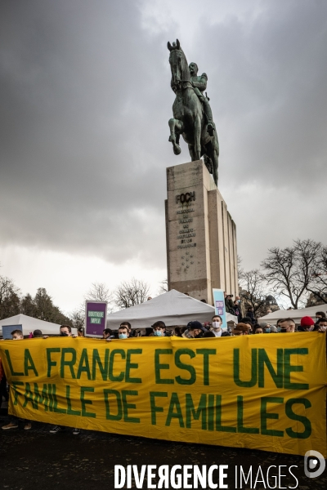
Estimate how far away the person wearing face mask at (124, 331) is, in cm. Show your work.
Edges: (124, 322), (124, 338)
Real size ≈ 31.0 cm
Size in the image = 338 - 322 = 16 px
Focal length ≈ 380 px
Distance from the camera = focal length * real size / size in the image = 380 * 31.0 / 16 = 736.2 cm
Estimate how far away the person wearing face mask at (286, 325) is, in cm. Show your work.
Edges: (277, 325), (295, 325)
Real size ≈ 29.5 cm
Size in the image = 295 - 277 = 18 px
Distance from the camera = focal length * real size / size in the image = 380 * 29.5 / 18 = 622.8 cm
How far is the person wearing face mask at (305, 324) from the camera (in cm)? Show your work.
Edges: (297, 326), (314, 326)
Real size ≈ 28.0 cm
Size in the image = 314 - 297 = 17 px
Distance from the camera = focal length * real size / size in the image = 380 * 28.0 / 17 = 625.9 cm
